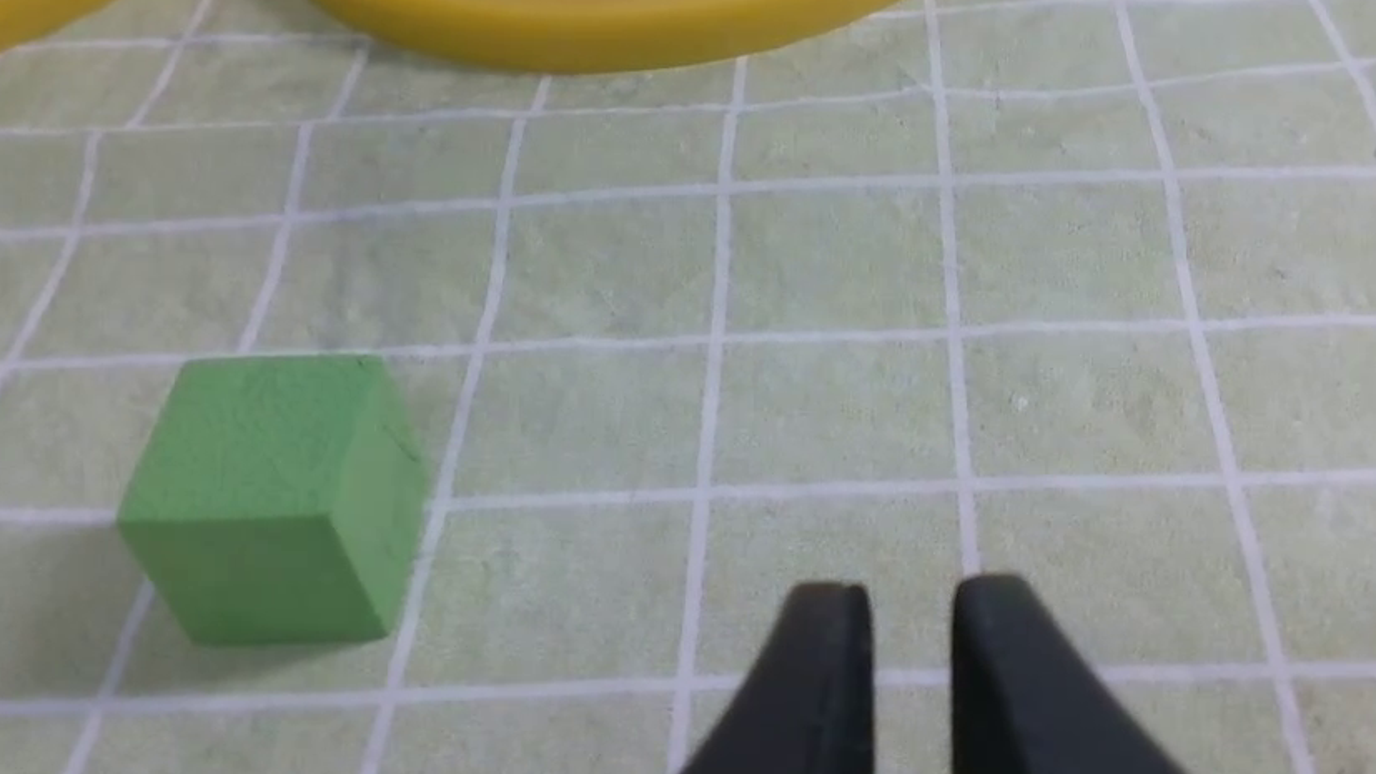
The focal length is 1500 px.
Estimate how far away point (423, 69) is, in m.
0.344
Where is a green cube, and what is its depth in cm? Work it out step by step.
Position in the image: (270, 513)
Edge pixels: (121, 505), (424, 496)
Apparent span = √((424 − 121)² + (505 − 496)²) = 303 px
Physical span ≈ 4.7 cm
Depth = focal length × physical span / apparent span = 1500 × 4.7 / 303 = 23.3 cm
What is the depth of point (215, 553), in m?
0.215
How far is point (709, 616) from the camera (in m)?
0.235
